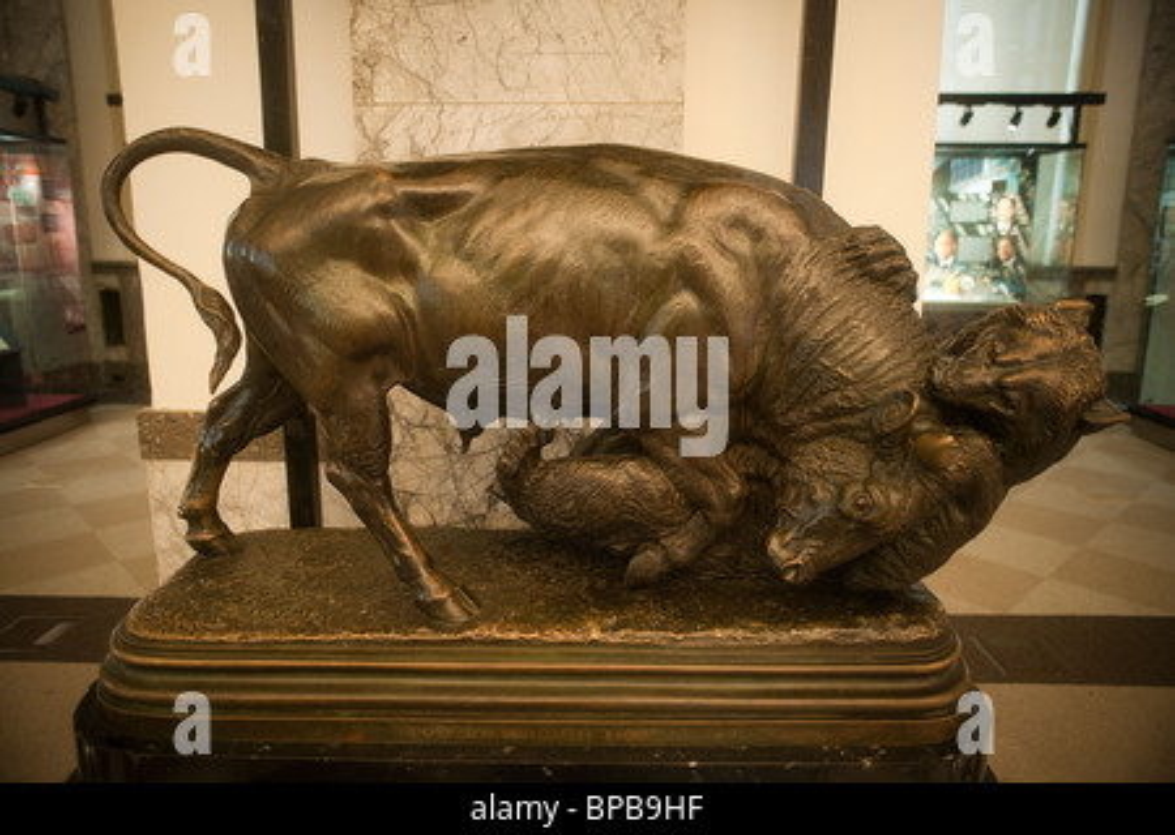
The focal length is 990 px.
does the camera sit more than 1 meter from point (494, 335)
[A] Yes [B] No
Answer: [A] Yes
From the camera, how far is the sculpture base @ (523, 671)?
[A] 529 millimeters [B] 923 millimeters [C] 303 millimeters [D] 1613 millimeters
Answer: [D] 1613 millimeters
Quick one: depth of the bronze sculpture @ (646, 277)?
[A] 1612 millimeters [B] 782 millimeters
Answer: [A] 1612 millimeters
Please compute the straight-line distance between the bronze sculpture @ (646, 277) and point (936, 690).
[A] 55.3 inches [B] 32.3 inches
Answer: [B] 32.3 inches
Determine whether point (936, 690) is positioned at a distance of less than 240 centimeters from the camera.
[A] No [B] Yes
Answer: [B] Yes
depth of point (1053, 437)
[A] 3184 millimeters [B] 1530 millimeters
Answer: [B] 1530 millimeters
